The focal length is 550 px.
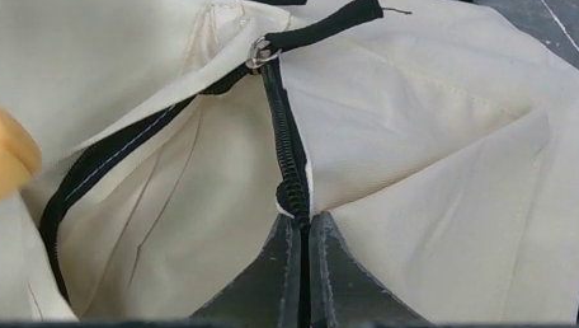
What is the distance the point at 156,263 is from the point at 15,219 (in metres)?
0.06

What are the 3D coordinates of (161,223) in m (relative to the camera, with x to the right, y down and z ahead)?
(-0.056, 0.026, 0.246)

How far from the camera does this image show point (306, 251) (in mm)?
115

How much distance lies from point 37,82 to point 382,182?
155mm

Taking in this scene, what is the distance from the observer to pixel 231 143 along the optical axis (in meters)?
0.24

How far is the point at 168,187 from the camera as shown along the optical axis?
24.4 centimetres

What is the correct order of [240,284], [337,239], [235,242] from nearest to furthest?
[240,284] → [337,239] → [235,242]

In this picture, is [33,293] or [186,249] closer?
[33,293]

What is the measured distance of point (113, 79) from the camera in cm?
24.0

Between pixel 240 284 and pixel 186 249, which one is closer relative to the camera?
pixel 240 284

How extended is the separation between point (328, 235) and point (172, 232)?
0.459 ft

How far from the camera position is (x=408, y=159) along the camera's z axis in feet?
0.77

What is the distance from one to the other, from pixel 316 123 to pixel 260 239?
57 mm

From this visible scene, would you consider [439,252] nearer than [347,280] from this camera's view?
No

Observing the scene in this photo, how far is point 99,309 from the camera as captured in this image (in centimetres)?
24.3

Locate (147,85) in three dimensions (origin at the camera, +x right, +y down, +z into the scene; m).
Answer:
(-0.061, -0.034, 0.239)

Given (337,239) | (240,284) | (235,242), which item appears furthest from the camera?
(235,242)

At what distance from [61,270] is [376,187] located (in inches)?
5.44

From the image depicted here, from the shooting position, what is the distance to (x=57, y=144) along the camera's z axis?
0.798ft

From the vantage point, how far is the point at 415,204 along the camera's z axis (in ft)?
0.74

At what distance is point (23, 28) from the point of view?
0.24 meters

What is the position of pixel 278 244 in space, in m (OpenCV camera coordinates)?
(-0.002, 0.017, 0.117)
